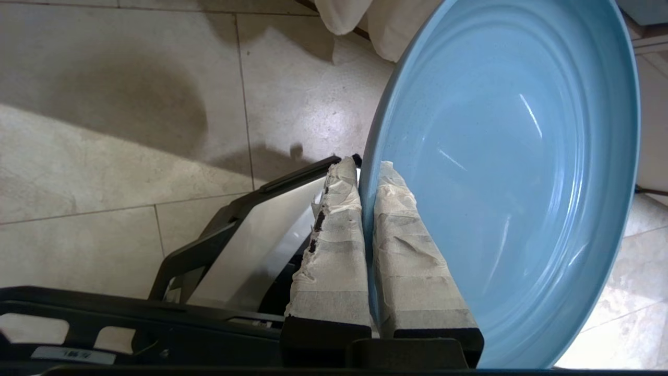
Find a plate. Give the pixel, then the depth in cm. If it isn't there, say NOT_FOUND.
(511, 173), 18.0 cm

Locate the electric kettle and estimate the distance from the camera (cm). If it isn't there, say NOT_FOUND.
NOT_FOUND

